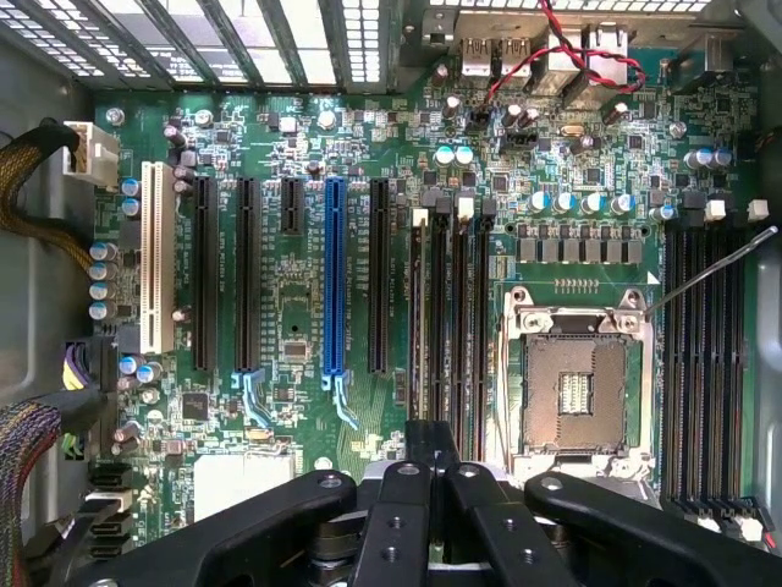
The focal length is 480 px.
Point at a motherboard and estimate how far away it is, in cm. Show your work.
Pixel: (335, 268)
Edges: (93, 317), (743, 268)
Apparent size = sqrt((743 - 93)^2 + (317 - 268)^2) = 652 px
Real size ≈ 30.8 cm
Depth = focal length * real size / apparent size = 480 * 30.8 / 652 = 22.7 cm
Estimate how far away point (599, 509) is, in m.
0.093
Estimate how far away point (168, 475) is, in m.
0.229
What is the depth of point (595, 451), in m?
0.231
